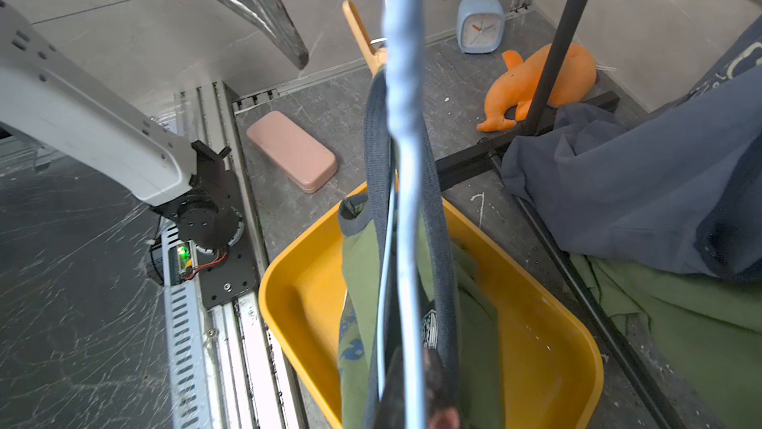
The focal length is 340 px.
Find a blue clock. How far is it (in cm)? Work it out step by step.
Location: (479, 10)
Endpoints: (457, 24), (504, 24)
Span in the image = 504 - 457 = 47 px
True span ≈ 9.4 cm
Depth = focal length × true span / span in the image = 340 × 9.4 / 47 = 68.0 cm
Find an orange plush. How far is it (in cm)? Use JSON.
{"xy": [513, 90], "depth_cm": 60.7}
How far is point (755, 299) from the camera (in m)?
0.215
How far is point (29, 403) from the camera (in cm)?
39.4
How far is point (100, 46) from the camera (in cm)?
54.7
